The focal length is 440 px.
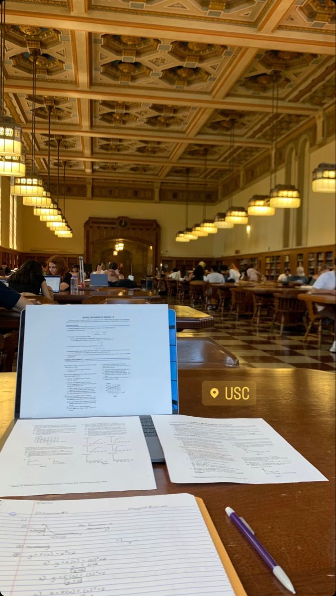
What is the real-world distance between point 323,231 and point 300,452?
372 inches

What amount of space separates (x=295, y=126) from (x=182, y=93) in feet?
11.7

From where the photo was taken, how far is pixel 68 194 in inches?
265

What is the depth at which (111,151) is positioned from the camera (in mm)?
12195

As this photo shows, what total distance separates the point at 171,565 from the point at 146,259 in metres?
7.70

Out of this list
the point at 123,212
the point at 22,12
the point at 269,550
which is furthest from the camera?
the point at 123,212

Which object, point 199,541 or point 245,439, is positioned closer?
point 199,541

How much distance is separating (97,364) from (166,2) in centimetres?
597

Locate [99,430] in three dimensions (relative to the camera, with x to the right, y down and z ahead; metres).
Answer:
(-0.11, 0.22, 0.72)

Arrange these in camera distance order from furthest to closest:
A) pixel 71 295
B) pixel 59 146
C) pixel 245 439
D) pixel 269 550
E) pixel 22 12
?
pixel 59 146, pixel 22 12, pixel 71 295, pixel 245 439, pixel 269 550

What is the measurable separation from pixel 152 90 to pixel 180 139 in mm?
2719

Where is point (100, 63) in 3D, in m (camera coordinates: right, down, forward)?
(-1.12, -3.89, 7.27)

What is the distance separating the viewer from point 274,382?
112 cm

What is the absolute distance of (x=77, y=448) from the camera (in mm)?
655

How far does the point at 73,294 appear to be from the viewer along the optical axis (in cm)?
413

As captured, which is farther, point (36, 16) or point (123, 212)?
point (123, 212)

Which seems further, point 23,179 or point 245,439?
point 23,179

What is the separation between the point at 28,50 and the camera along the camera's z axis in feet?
22.9

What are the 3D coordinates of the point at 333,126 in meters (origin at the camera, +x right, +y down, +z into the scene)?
(3.36, -3.50, 8.95)

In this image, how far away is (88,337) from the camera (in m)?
0.80

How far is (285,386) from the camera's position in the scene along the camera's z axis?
3.55ft

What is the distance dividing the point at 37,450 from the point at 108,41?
7.38 meters

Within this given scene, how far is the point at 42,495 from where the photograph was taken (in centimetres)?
53
